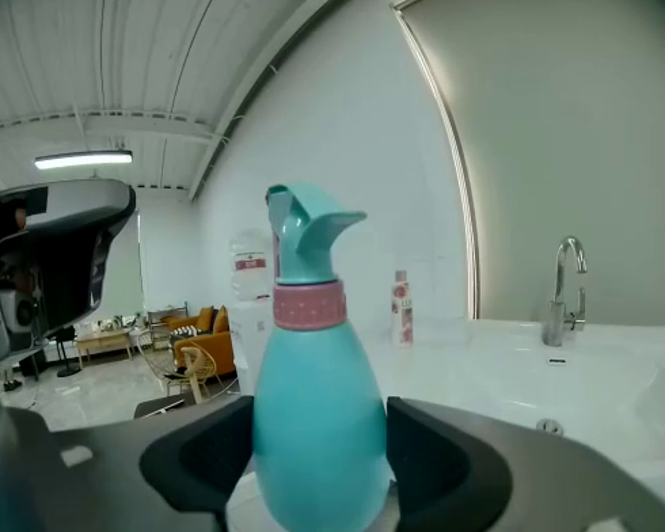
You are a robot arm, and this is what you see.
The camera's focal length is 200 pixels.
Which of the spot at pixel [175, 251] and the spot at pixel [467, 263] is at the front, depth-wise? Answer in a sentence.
Of the spot at pixel [175, 251] and the spot at pixel [467, 263], the one in front from the camera's view is the spot at pixel [467, 263].
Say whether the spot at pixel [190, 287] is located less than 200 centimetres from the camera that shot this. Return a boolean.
false
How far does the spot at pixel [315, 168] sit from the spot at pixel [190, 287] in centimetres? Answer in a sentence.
Between the spot at pixel [190, 287] and the spot at pixel [315, 168], the distance is 335.3 centimetres.
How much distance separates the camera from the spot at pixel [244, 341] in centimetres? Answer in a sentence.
Relative to the camera, the spot at pixel [244, 341] sits at a depth of 113.0 centimetres.
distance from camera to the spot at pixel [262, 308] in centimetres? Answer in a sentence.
Relative to the camera, the spot at pixel [262, 308] sits at a depth of 122.8 centimetres.
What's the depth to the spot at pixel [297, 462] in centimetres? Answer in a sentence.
The spot at pixel [297, 462] appears at a camera distance of 5.6 centimetres.
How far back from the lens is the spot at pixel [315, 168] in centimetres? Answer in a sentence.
The z-distance from the camera to the spot at pixel [315, 168] is 105.7 centimetres.
